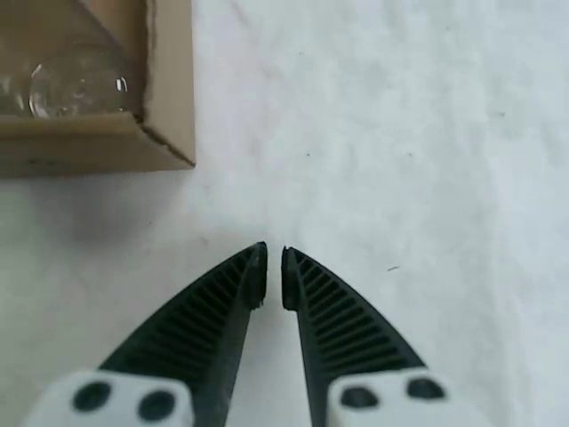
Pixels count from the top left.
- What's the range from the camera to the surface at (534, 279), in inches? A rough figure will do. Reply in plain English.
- In this image, the depth of the surface at (534, 279) is roughly 7 inches.
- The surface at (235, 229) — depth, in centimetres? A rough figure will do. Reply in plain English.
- The camera is separated from the surface at (235, 229) by 18 centimetres.
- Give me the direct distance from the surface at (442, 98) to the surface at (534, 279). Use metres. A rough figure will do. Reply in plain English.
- Taking depth into account, the surface at (442, 98) and the surface at (534, 279) are 0.09 metres apart.
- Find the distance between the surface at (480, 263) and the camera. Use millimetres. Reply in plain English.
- The camera is separated from the surface at (480, 263) by 176 millimetres.
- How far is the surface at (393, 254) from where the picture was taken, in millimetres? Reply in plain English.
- From where the picture was taken, the surface at (393, 254) is about 176 millimetres away.
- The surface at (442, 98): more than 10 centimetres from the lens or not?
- Yes
